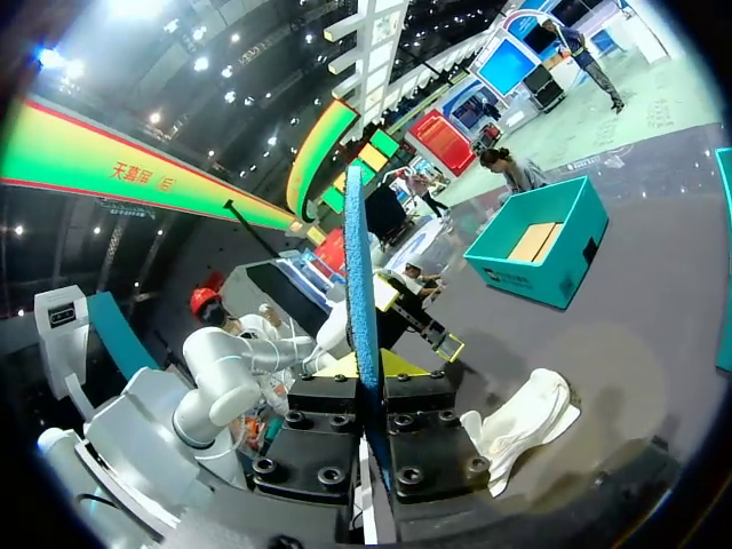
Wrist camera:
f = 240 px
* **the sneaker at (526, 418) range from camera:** 0.8 ft.
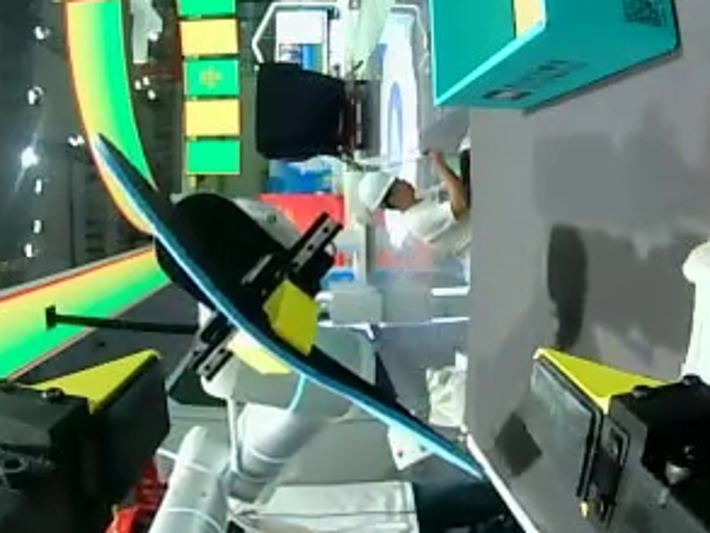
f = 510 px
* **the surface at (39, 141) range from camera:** 21.1 ft.
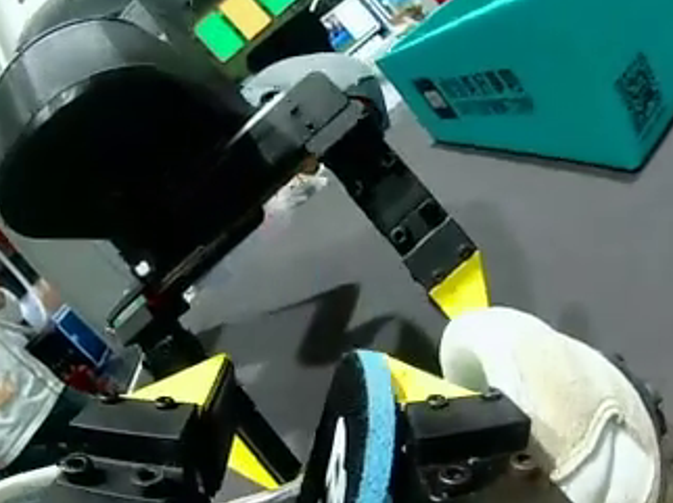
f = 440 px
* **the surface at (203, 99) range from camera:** 0.4 ft.
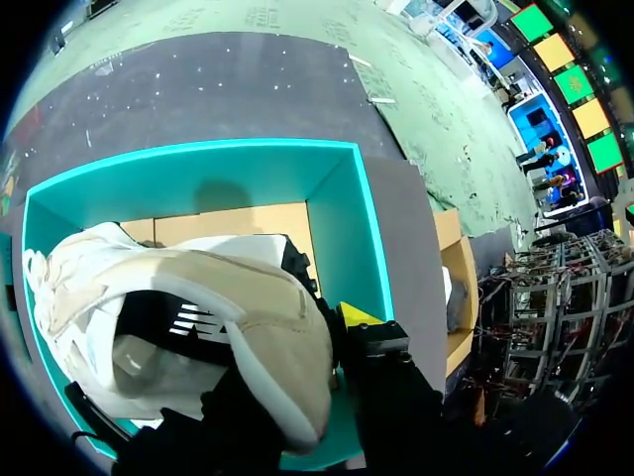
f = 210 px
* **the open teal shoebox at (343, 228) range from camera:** 0.7 ft.
